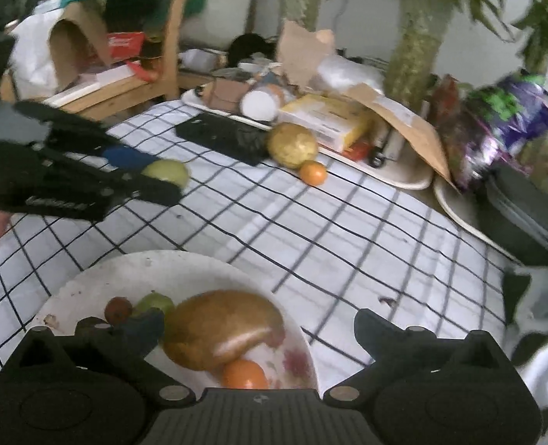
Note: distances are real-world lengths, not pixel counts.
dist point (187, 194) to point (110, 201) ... 16.2 cm
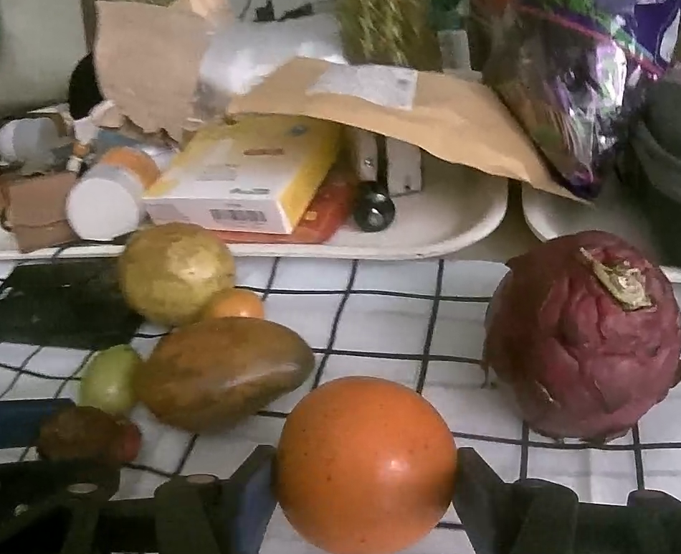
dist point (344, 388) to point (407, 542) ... 4.1 cm
